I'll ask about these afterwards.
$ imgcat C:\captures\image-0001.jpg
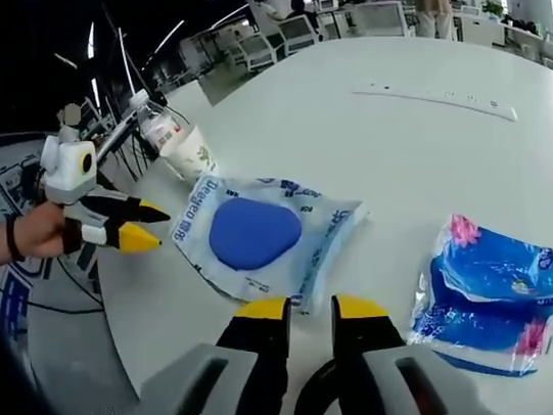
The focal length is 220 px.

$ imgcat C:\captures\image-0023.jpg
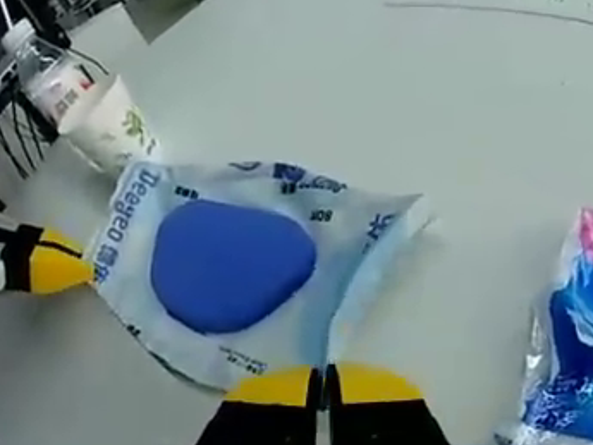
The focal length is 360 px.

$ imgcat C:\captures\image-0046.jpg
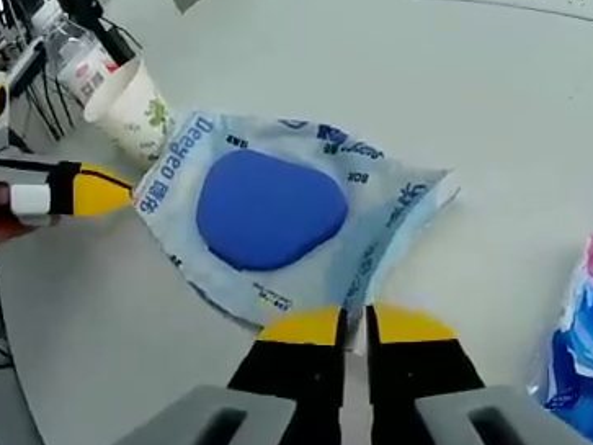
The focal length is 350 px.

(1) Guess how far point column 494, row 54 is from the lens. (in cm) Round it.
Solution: about 20 cm
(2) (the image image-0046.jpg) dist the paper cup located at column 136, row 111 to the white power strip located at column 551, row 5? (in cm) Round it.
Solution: about 37 cm
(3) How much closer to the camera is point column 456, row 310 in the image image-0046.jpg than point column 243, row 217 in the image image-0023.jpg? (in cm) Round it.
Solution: 6 cm
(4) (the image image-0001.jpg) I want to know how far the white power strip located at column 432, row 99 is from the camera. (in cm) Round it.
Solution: about 24 cm
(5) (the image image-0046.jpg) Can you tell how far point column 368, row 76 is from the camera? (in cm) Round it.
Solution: about 24 cm
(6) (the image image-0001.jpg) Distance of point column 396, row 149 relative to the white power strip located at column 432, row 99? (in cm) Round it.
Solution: about 15 cm
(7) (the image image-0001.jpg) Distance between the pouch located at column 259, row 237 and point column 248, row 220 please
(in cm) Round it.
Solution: about 3 cm
